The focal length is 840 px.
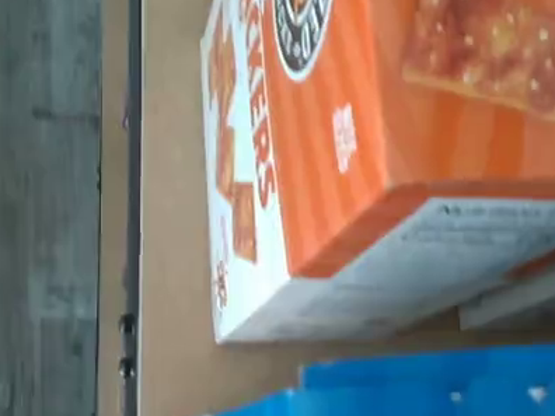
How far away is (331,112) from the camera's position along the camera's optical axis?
18.8cm

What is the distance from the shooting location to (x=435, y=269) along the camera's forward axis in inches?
8.83

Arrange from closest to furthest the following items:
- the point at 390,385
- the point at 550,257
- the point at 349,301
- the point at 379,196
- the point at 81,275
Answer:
the point at 390,385, the point at 379,196, the point at 550,257, the point at 349,301, the point at 81,275

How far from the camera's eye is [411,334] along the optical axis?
1.204 feet

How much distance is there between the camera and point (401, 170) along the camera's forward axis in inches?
6.19

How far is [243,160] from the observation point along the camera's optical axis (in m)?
0.282

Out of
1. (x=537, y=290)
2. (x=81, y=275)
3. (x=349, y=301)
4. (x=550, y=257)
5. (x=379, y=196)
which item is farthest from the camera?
(x=81, y=275)

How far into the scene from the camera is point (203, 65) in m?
0.375

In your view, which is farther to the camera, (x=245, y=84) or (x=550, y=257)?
(x=245, y=84)

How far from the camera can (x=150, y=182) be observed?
1.200ft

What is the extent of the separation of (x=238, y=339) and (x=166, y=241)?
0.179 feet

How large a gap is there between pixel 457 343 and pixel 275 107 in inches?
7.21

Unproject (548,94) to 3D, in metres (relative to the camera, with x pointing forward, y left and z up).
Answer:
(0.167, -0.054, 0.022)

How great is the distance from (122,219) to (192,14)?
2.119 ft

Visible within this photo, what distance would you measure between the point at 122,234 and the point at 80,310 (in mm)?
115

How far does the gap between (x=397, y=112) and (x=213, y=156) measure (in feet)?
0.611

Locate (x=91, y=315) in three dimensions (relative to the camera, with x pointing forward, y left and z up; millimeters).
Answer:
(1047, 228, -133)

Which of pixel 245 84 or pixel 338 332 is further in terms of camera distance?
pixel 338 332

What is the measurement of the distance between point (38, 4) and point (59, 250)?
13.33 inches

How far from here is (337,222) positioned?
0.612ft

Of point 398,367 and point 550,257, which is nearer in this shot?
point 398,367

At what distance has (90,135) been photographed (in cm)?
111.9

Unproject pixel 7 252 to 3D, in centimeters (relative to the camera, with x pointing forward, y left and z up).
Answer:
(104.9, 32.7, -5.5)
